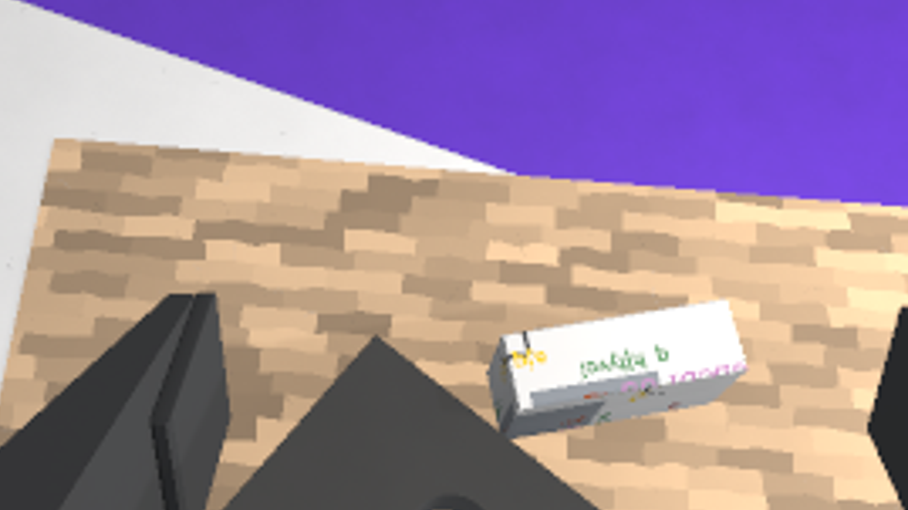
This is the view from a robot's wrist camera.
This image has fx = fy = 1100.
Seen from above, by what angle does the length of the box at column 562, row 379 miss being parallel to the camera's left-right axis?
11 deg

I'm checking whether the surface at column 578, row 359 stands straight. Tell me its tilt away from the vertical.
90 deg

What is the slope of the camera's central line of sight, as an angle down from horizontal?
66 deg

